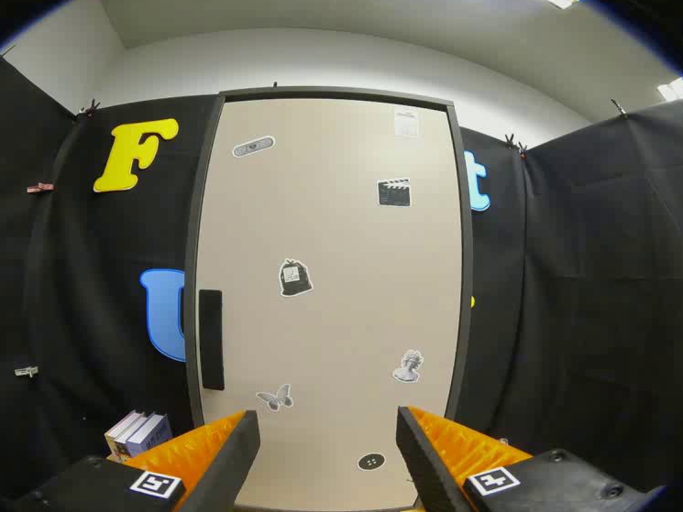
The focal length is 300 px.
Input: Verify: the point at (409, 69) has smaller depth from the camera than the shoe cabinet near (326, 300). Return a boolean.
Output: false
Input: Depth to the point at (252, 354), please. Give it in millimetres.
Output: Around 357 millimetres.
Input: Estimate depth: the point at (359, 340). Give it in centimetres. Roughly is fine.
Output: The point at (359, 340) sits about 37 centimetres away.
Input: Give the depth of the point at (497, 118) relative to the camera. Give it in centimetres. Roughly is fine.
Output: About 116 centimetres from the camera.
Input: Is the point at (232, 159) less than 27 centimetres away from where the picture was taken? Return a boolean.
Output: false
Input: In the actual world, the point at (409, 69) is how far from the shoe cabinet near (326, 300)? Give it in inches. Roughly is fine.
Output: About 53 inches.
